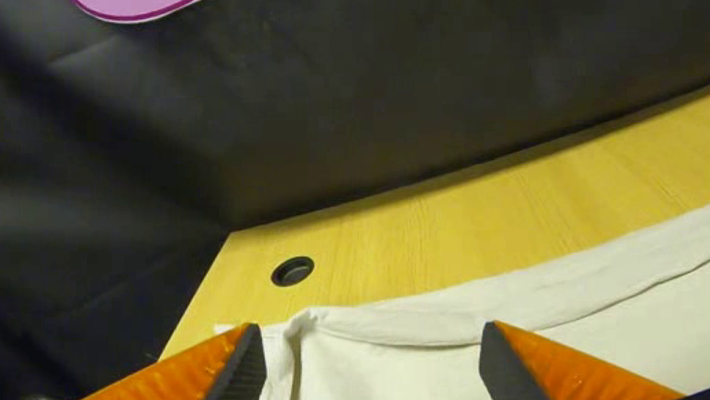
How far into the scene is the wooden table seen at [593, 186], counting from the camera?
Around 0.415 meters
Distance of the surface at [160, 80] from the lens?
Around 0.422 meters
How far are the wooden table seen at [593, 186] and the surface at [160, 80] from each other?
Around 0.477 meters
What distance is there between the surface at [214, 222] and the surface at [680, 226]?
Around 0.543 meters
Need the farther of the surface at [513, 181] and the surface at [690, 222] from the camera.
The surface at [513, 181]
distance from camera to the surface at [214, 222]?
Around 0.584 meters
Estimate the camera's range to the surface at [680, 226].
Around 0.294 meters
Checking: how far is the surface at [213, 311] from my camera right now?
Around 0.469 meters
